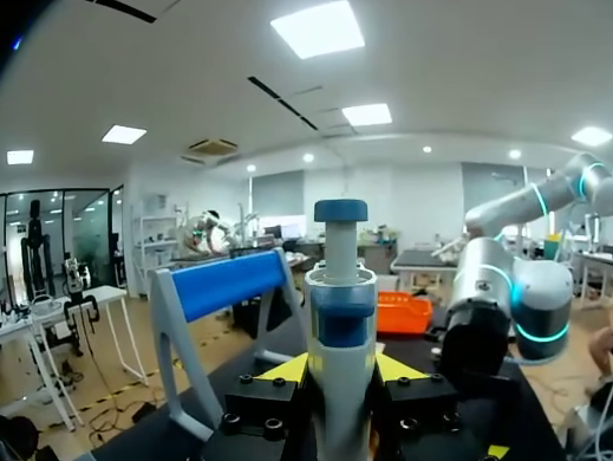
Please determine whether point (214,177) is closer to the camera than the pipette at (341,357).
No.
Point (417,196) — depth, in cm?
Close to 501.0 cm.
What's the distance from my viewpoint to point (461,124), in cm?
I'd say 307.7 cm.
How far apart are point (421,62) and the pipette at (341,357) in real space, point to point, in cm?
Around 262.2 cm, point to point.
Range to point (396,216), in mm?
Close to 5177 mm.
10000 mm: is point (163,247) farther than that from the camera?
No.
